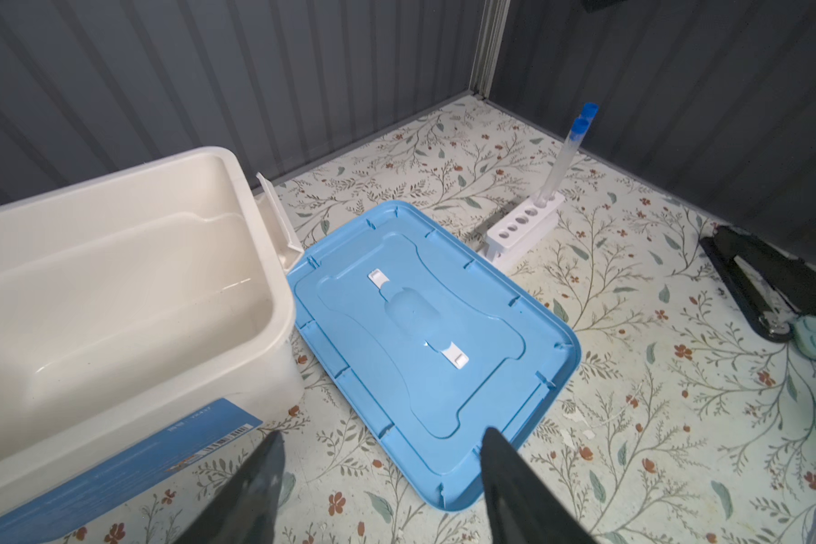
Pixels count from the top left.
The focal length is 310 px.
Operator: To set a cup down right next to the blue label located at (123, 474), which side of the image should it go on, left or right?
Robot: left
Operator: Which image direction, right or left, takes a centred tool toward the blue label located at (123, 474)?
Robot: left
